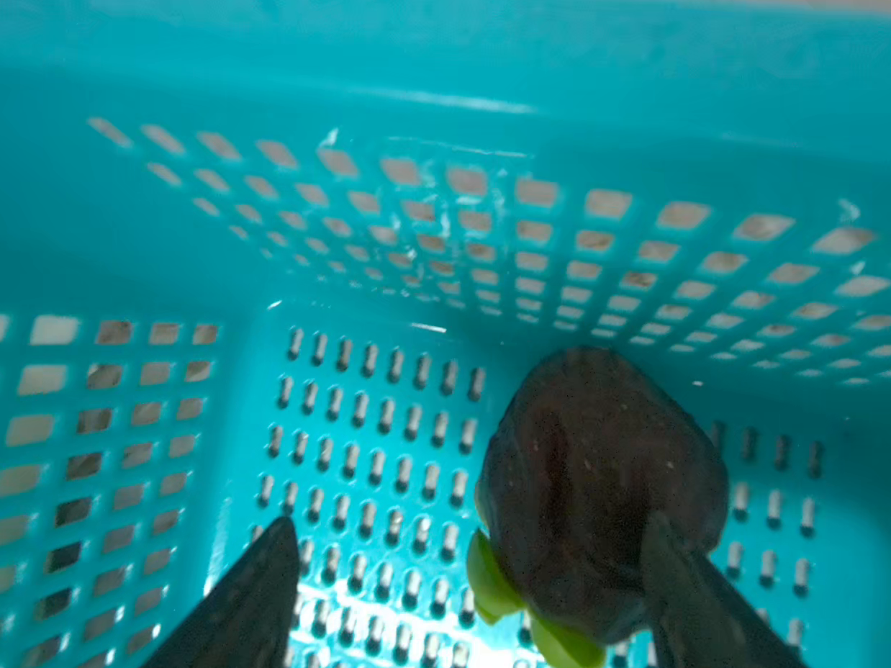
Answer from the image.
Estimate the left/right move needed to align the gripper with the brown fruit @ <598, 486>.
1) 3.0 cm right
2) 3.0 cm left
1
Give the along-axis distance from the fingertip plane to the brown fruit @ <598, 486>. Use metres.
0.013 m
